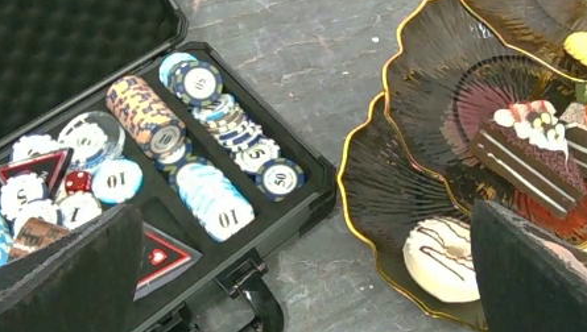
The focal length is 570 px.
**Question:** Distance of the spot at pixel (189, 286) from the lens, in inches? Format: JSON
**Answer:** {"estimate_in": 16.1}

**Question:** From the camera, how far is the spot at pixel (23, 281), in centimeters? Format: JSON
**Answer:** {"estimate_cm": 9.5}

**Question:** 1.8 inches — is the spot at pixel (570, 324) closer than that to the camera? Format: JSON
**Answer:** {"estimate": false}

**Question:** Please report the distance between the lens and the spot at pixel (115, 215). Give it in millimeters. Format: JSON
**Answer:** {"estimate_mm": 132}

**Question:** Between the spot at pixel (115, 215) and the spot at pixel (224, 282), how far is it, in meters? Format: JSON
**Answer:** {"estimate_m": 0.290}

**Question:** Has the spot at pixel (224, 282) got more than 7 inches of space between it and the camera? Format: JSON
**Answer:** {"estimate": true}

